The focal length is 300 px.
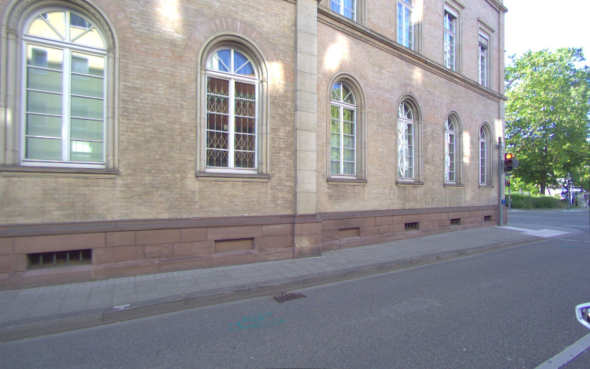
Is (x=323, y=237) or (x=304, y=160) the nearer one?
(x=304, y=160)

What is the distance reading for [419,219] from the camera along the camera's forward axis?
1039 cm

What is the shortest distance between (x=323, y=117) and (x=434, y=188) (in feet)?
19.0

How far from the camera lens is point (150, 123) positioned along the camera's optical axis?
5572 mm

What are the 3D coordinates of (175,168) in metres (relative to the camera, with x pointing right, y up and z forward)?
(-2.33, 0.34, 5.77)

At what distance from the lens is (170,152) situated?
5.72 m

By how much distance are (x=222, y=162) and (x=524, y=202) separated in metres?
34.6

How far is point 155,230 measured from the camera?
5.52 m

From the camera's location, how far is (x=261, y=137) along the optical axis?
6644 mm

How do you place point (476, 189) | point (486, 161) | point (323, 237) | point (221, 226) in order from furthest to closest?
point (486, 161) → point (476, 189) → point (323, 237) → point (221, 226)

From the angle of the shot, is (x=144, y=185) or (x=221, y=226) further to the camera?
(x=221, y=226)

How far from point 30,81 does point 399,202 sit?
9440 mm

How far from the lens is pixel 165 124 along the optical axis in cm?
567

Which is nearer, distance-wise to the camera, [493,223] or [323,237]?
[323,237]

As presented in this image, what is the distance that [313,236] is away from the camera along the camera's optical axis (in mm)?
7040

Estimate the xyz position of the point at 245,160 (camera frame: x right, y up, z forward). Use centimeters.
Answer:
(-142, 68, 833)

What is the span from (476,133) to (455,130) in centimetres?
165

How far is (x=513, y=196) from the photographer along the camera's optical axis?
33.2 metres

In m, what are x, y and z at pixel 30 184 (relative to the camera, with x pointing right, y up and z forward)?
(-4.20, 0.03, 4.76)

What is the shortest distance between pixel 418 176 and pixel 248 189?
21.9 ft

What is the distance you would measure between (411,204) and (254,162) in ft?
19.9

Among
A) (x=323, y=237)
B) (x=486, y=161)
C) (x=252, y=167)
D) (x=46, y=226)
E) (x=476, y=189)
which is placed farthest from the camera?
(x=486, y=161)

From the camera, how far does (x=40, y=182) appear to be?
4829 mm
